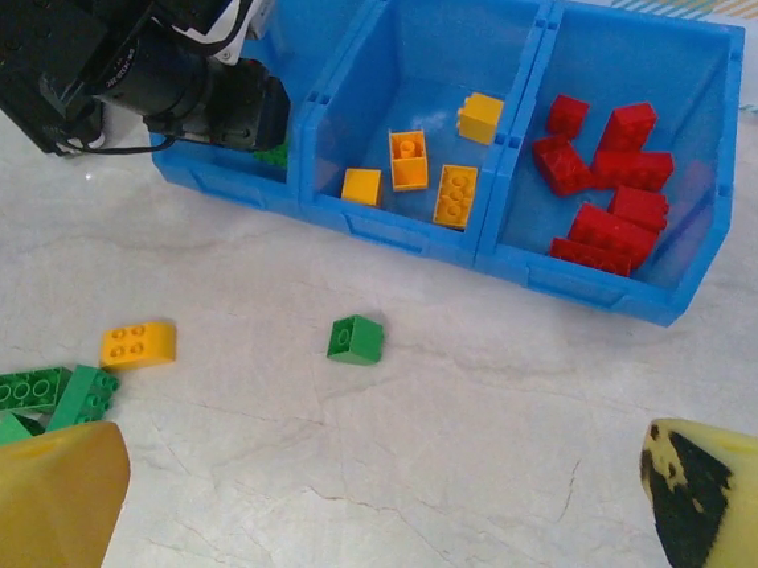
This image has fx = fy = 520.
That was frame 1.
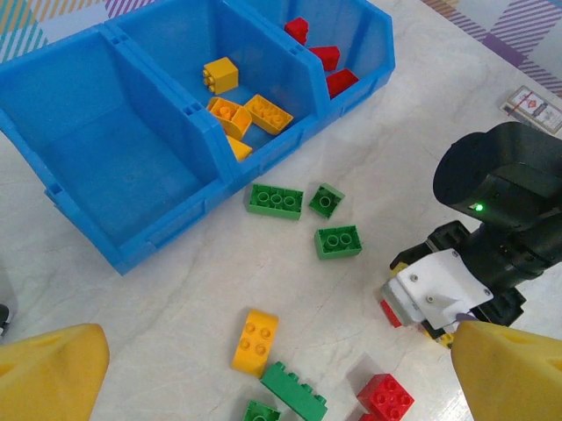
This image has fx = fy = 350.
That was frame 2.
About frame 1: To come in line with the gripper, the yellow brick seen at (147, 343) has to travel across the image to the right.
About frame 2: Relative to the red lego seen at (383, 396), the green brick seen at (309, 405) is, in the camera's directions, 6.8 centimeters left, 0.6 centimeters down and 0.3 centimeters back.
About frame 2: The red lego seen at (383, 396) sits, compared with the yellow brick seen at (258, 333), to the right in the photo.
